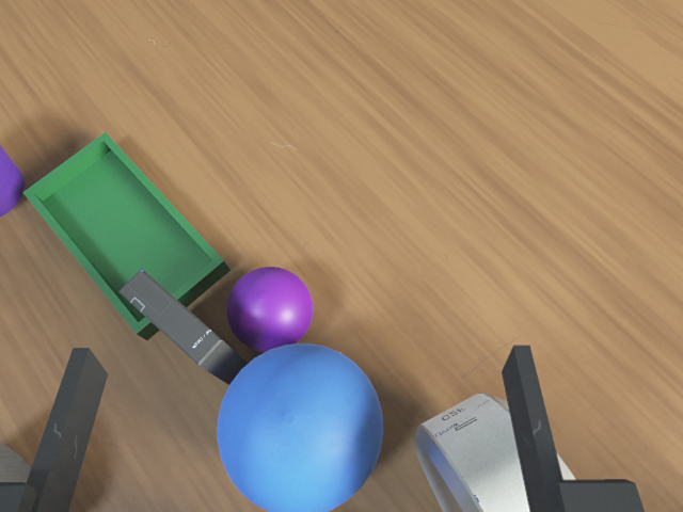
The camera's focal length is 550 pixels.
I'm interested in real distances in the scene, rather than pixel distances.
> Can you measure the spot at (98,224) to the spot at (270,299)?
About 12 centimetres.
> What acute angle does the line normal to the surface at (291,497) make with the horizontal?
About 40 deg.
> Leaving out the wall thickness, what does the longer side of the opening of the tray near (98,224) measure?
About 10 centimetres.
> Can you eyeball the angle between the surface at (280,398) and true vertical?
About 78 deg.
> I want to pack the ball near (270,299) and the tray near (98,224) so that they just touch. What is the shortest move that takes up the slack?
About 2 centimetres.
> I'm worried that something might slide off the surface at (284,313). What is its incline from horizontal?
About 36 deg.
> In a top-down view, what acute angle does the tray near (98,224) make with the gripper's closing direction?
About 47 deg.
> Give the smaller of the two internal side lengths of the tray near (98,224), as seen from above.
About 5 centimetres.
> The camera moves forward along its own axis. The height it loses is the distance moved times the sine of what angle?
About 68 deg.
